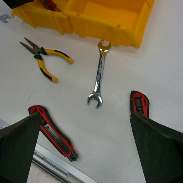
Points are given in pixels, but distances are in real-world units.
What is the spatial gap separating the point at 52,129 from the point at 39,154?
0.070 metres

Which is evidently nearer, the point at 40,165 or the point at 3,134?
the point at 3,134

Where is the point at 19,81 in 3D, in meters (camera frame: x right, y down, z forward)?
(-0.187, -0.026, 0.381)

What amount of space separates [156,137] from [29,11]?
383mm

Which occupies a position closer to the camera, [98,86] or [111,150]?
[111,150]

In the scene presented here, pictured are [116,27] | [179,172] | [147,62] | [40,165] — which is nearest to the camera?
[179,172]

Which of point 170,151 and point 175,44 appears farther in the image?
point 175,44

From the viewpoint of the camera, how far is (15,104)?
0.367 metres

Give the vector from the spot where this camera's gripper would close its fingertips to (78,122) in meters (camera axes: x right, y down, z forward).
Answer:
(-0.023, 0.045, 0.191)

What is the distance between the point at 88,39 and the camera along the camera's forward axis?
1.268 ft

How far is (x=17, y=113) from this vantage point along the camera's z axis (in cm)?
36.2

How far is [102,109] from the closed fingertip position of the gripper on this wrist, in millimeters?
195

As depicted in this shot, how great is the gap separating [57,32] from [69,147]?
0.965 feet

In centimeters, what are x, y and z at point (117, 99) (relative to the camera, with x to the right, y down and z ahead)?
(5.9, 1.9, 34.2)

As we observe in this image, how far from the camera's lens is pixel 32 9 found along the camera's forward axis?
1.096 ft

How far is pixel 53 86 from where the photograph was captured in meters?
0.367

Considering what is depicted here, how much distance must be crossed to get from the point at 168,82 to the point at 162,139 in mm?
286

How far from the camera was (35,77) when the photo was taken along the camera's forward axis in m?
0.378

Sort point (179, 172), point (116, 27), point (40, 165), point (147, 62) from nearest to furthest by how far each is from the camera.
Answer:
point (179, 172) → point (116, 27) → point (40, 165) → point (147, 62)

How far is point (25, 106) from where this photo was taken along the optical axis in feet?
1.191

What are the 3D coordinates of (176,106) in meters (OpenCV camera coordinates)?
(0.182, 0.033, 0.324)

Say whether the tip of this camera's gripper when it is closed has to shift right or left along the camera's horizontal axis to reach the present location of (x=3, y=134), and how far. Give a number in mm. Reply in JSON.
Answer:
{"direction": "left", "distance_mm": 46}

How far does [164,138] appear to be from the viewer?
0.281ft

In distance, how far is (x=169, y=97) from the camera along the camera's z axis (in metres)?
0.330

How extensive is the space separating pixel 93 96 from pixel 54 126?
0.362 feet

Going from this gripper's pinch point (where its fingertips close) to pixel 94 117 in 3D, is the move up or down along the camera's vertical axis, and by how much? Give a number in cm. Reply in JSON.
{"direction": "down", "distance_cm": 3.4}

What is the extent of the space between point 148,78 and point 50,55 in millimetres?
250
